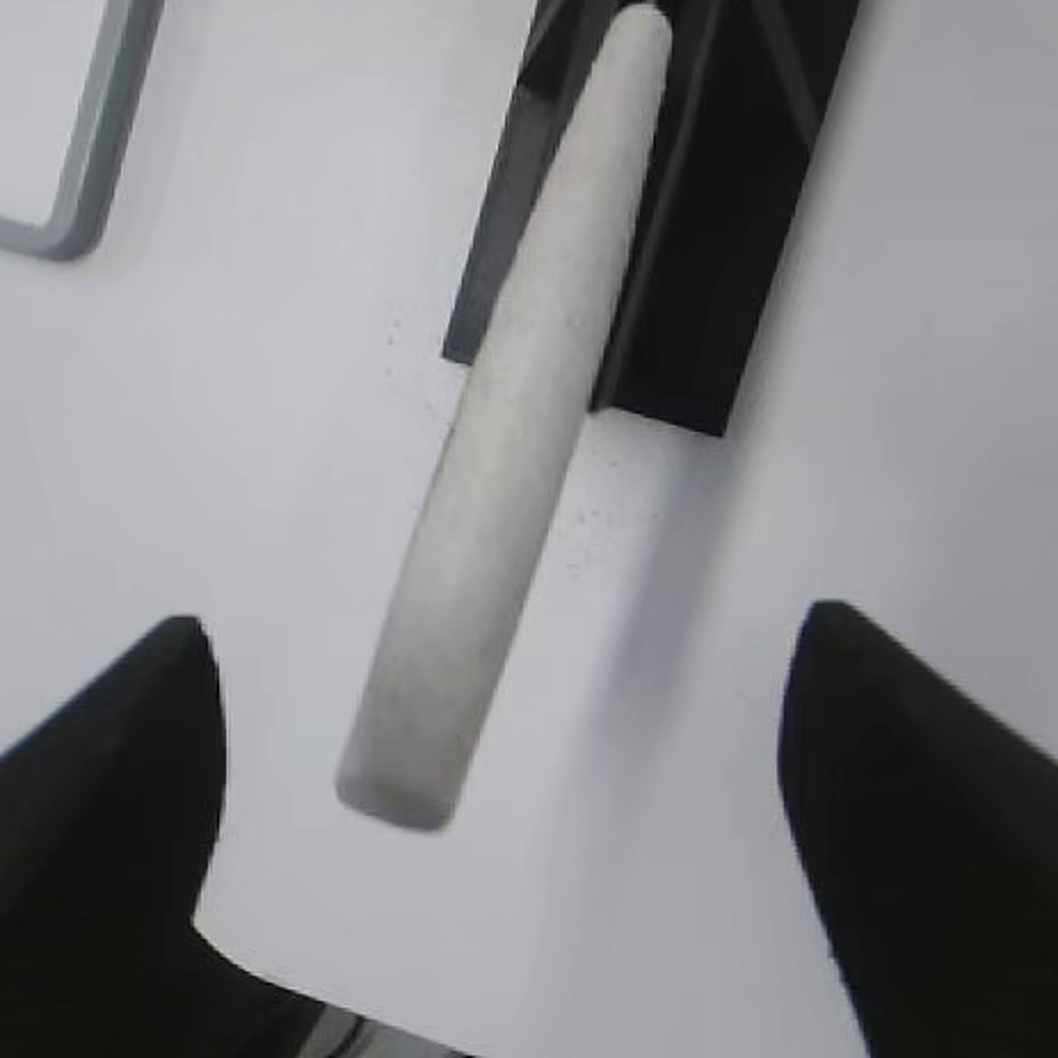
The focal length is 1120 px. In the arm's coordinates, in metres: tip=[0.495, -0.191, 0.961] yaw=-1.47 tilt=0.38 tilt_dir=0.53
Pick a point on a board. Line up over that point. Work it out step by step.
Board: pixel (30, 124)
Spot straight below the gripper: (604, 504)
Gap right in the picture ≈ -0.156 m
Gap up in the picture ≈ 0.103 m
Picture right, in the arm's axes = (cos(yaw), sin(yaw)) = (cos(-1.47), sin(-1.47)) = (0.101, -0.995)
Picture up, in the arm's axes = (-sin(yaw), cos(yaw)) = (0.995, 0.101)
Move = gap right · picture right + gap up · picture up = -0.156 · (0.101, -0.995) + 0.103 · (0.995, 0.101) = (0.087, 0.166) m
Target = tip + move = (0.495, -0.191) + (0.087, 0.166) = (0.582, -0.025) m
Length of the move = √(0.087² + 0.166²) = 0.187 m
Lined up to begin with (within 0.02 m)? 0.187 ≥ 0.02, so no
